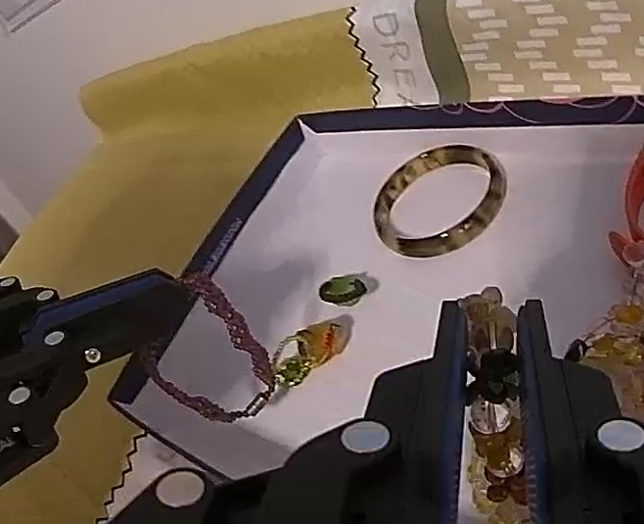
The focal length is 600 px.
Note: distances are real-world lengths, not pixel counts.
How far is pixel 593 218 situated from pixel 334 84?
0.23m

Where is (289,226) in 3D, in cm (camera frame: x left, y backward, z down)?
(1.7, -31.9, -1.8)

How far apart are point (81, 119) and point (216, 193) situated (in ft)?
1.59

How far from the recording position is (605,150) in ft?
0.74

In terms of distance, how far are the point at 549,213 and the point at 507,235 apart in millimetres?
19

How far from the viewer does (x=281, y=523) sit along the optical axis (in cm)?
7.0

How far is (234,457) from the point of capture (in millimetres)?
244

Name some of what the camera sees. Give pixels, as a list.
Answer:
- amber bead bracelet (494, 421)
- dark purple bead bracelet (218, 353)
- tortoiseshell bangle (440, 201)

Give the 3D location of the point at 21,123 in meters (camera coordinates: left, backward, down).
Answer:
(0.542, -0.946, -0.210)

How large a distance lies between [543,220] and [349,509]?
0.18 m

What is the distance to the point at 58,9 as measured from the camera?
58.6 centimetres

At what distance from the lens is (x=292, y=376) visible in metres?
0.25

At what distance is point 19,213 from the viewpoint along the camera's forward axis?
144.3 cm

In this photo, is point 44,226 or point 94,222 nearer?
point 94,222

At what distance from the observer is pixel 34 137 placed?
952mm

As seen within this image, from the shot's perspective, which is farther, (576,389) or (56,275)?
(56,275)

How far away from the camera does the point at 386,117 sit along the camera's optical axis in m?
0.29

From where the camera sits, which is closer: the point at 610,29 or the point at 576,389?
the point at 576,389
